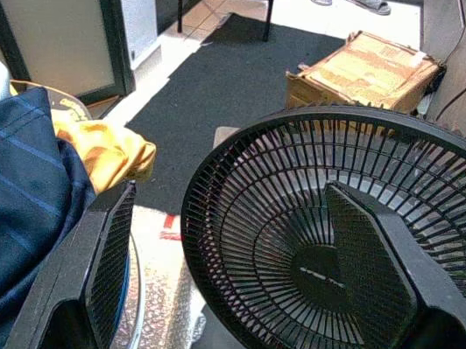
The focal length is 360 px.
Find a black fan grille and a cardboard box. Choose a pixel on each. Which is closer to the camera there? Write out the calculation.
Black fan grille: pixel (107, 289), depth ≈ 8.3 cm
Cardboard box: pixel (373, 70), depth ≈ 99.7 cm
Depths: 8.3 < 99.7
Answer: black fan grille
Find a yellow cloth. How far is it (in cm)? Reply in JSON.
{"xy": [115, 153], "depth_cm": 31.5}
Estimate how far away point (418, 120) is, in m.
0.26
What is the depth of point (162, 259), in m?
0.63
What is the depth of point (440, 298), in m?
0.07
